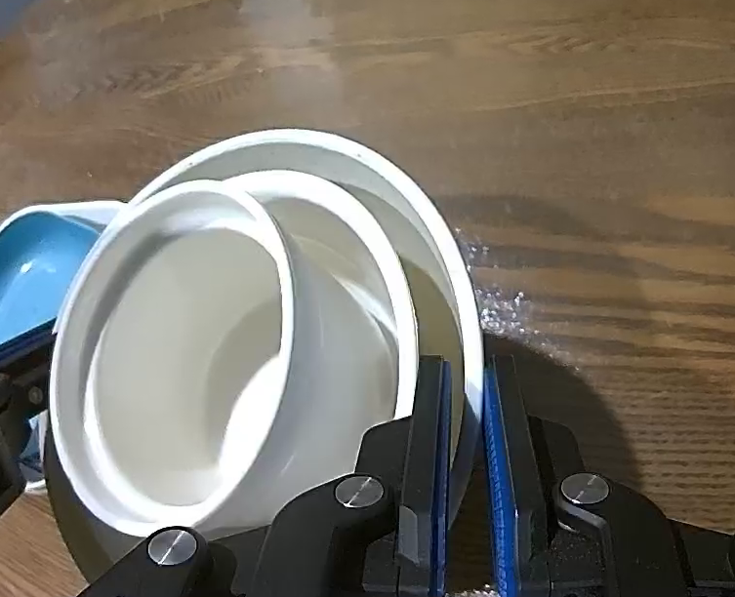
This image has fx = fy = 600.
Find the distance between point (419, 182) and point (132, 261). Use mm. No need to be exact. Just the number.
135
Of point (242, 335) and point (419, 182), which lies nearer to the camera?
point (242, 335)
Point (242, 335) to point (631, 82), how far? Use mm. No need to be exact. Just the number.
197
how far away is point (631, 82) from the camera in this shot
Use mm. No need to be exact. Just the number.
237
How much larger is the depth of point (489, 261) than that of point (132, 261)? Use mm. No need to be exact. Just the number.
66
